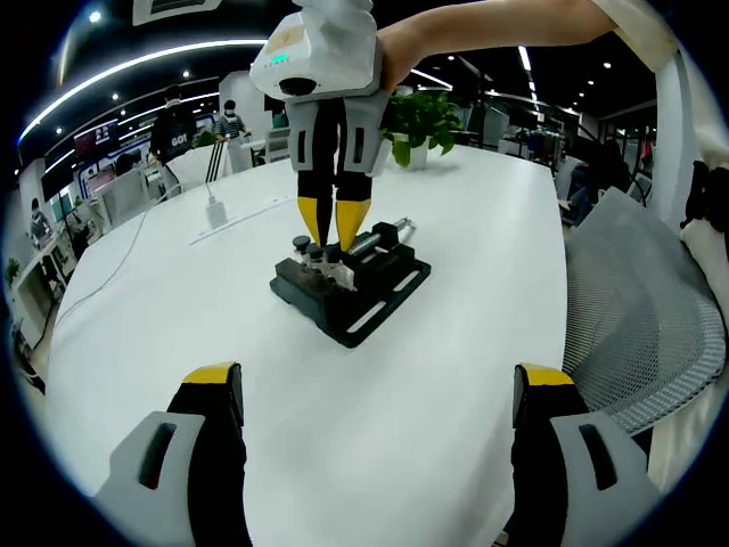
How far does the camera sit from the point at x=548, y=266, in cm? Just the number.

30.2

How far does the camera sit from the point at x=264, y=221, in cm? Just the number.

42.9

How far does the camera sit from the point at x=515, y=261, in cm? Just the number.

31.2

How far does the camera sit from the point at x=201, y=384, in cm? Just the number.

7.1

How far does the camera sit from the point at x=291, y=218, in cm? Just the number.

44.0

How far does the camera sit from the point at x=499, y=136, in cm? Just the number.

396.3

